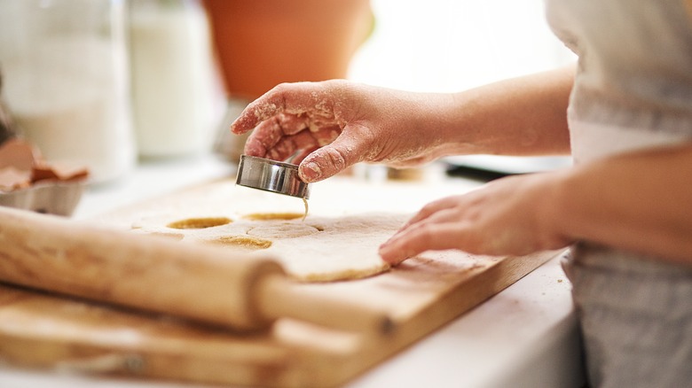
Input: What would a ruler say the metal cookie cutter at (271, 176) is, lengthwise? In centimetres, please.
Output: roughly 6.1 centimetres
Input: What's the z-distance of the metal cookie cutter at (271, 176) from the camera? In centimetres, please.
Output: roughly 85.4 centimetres
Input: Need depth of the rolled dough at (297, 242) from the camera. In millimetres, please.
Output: roughly 817 millimetres
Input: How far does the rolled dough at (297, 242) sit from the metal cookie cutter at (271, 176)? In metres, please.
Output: roughly 0.068 metres
